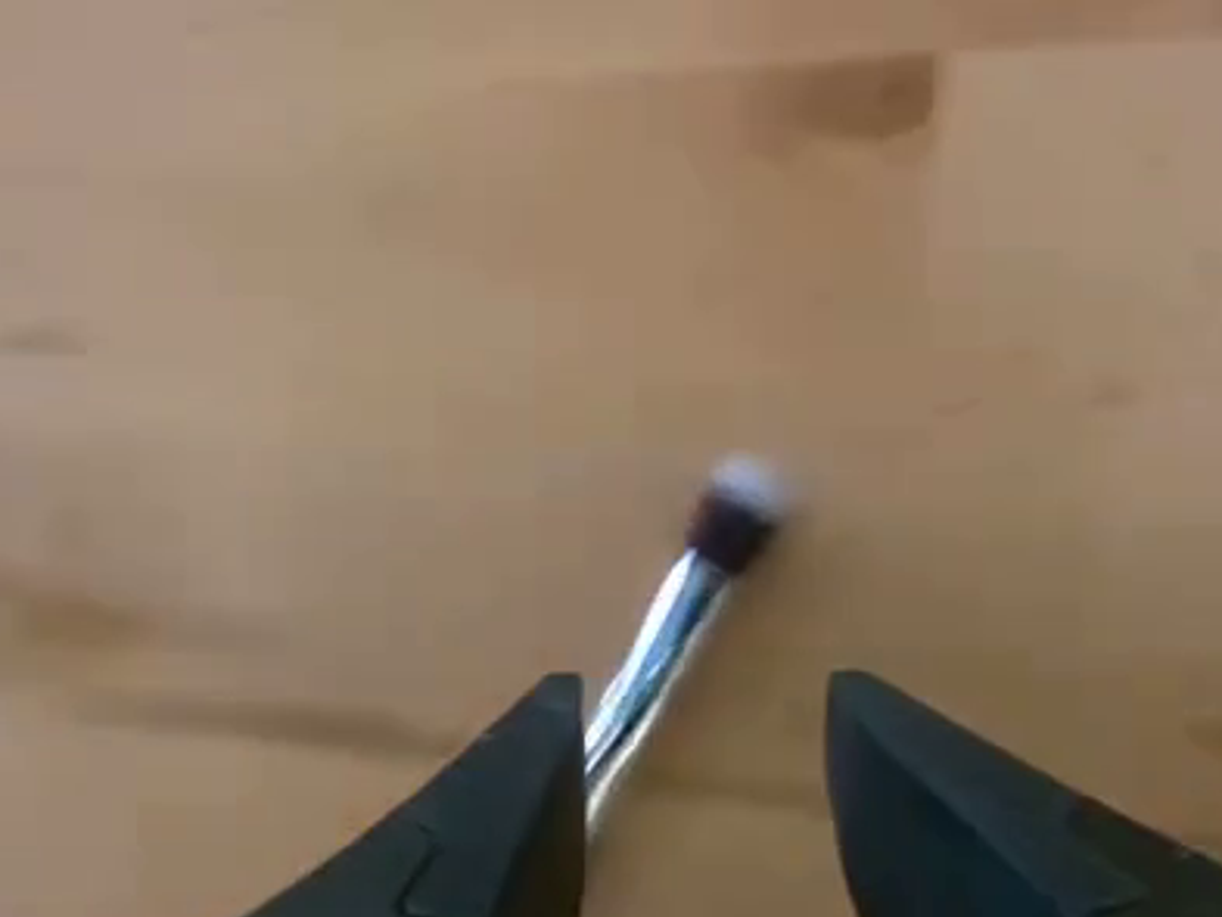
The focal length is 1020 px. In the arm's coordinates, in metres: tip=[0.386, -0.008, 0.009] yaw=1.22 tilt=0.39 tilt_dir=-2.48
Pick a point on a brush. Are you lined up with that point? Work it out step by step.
Brush: at (741, 508)
Where the gripper would land: (767, 669)
Error right in the image ≈ -0.003 m
Error up in the image ≈ 0.021 m
Image right, in the arm's axes = (cos(yaw), sin(yaw)) = (cos(1.22), sin(1.22)) = (0.344, 0.939)
Image up, in the arm's axes = (-sin(yaw), cos(yaw)) = (-0.939, 0.344)
Move = error right × image right + error up × image up = -0.003 × (0.344, 0.939) + 0.021 × (-0.939, 0.344) = (-0.021, 0.004) m
New position = tip + move = (0.386, -0.008) + (-0.021, 0.004) = (0.365, -0.004) m
Distance to move = √((-0.021)² + 0.004²) = 0.021 m
Lined up (within 0.02 m)? 0.021 ≥ 0.02, so no
